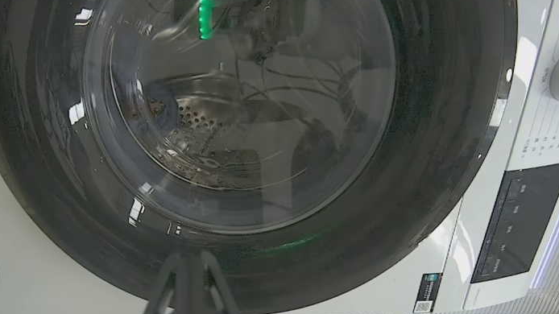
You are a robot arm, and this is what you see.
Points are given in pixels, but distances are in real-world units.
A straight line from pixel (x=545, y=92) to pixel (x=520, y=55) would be 47 millimetres long.
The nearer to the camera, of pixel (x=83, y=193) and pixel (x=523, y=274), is pixel (x=83, y=193).
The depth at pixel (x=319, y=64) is 402 millimetres.
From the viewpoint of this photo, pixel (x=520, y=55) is 389 millimetres away.
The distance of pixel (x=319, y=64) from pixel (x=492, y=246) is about 280 millimetres.
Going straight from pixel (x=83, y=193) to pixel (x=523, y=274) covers 502 millimetres.
